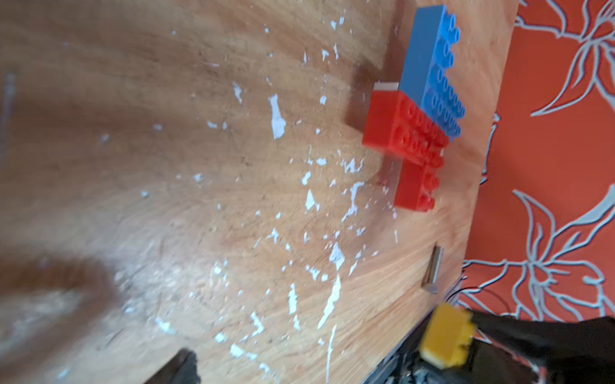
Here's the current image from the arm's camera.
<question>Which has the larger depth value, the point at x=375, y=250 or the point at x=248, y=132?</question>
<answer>the point at x=375, y=250</answer>
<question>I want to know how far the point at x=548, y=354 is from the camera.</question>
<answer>about 18.4 centimeters</answer>
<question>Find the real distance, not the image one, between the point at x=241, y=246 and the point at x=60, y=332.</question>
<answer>about 6.8 centimeters</answer>
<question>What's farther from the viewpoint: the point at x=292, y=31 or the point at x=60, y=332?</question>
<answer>the point at x=292, y=31</answer>
